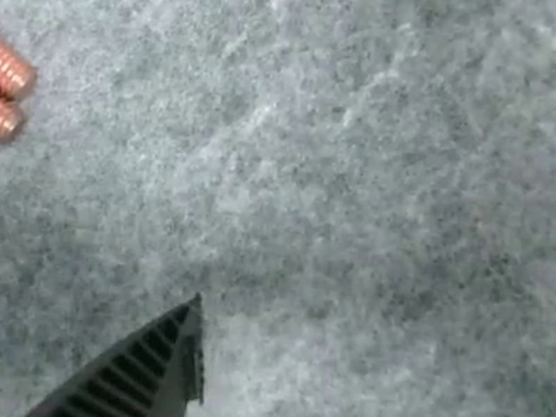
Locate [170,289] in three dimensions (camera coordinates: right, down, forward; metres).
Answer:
(-0.025, 0.019, 0.145)

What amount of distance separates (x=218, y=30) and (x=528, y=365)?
10.9 centimetres

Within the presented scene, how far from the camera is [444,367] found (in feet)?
0.50

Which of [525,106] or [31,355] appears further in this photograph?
[525,106]

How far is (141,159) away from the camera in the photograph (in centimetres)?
14.7

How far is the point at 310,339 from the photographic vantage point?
0.487 feet

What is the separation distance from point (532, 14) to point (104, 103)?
109 millimetres

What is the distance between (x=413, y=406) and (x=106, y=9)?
11.8 cm

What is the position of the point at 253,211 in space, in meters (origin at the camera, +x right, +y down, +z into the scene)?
(-0.006, 0.001, 0.150)

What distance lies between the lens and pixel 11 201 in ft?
0.47

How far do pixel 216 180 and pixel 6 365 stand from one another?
0.06 m

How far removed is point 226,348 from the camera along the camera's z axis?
0.477ft

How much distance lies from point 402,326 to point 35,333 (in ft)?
0.28

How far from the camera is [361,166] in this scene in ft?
0.51

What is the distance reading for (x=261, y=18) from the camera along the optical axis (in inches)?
6.09

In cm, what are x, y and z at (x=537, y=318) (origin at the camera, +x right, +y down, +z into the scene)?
(6.2, 2.6, 15.6)

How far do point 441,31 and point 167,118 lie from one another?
0.07m

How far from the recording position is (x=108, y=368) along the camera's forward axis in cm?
10.5

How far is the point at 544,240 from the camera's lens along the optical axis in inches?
6.27
